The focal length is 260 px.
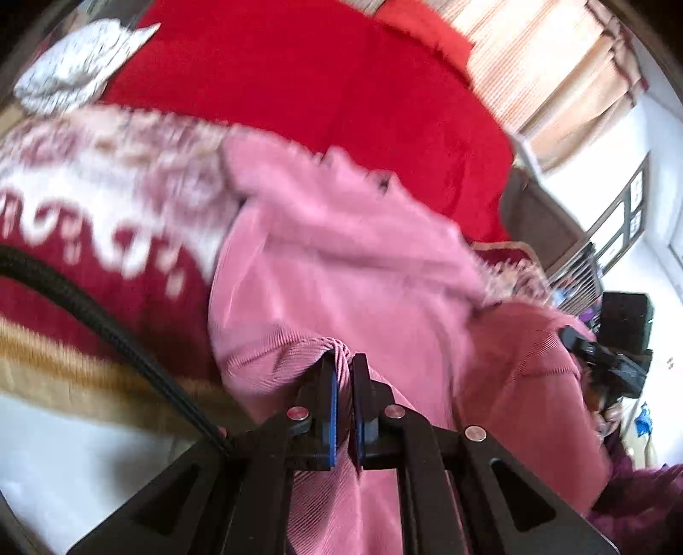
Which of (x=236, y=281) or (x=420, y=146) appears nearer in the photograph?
(x=236, y=281)

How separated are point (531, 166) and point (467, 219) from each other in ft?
1.738

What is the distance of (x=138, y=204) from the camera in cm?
17.8

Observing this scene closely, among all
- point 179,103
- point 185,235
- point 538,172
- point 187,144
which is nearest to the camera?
point 185,235

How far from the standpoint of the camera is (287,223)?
20.4 centimetres

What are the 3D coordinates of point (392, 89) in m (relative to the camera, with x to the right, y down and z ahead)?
(0.145, -0.563, 0.553)

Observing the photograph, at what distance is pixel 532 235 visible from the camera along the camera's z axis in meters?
0.951

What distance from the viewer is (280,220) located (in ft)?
0.662

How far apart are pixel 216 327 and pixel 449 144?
33.06 inches

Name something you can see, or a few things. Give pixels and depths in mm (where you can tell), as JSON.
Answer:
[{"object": "white patterned cushion", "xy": [72, 68]}, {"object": "pink corduroy garment", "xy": [341, 273]}, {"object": "bright red bedspread", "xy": [320, 86], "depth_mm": 480}]

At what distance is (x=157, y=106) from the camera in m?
0.334

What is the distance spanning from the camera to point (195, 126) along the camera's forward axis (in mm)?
346

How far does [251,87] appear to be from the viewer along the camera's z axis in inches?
16.35

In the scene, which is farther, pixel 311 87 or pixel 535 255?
pixel 535 255

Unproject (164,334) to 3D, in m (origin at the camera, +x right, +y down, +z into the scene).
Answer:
(-0.114, 0.026, 0.142)

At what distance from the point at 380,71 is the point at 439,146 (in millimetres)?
291

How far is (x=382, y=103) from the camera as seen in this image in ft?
1.828

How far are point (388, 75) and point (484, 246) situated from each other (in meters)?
0.640
